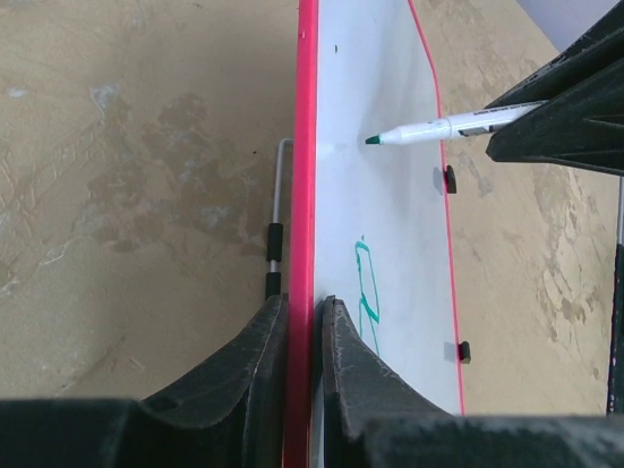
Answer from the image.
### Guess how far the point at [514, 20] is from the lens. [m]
I'd say 0.662m.

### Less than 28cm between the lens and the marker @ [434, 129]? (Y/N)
Y

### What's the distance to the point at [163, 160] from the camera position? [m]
Roughly 0.317m.

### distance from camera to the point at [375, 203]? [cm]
It's 21.3cm away.

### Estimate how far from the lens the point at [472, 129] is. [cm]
About 19.7cm.

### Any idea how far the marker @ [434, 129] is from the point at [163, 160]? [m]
Estimated: 0.189m.

